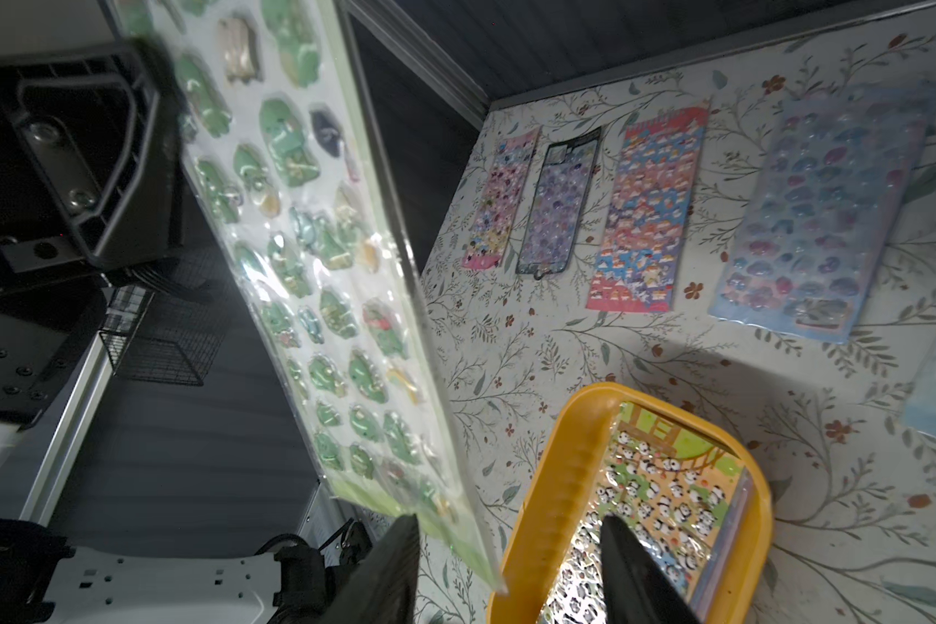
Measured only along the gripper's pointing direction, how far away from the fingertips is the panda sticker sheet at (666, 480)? 147 mm.
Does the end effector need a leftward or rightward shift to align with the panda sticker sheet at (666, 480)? Right.
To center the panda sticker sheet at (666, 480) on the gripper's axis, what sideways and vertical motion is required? Right by 119 mm, down by 141 mm.
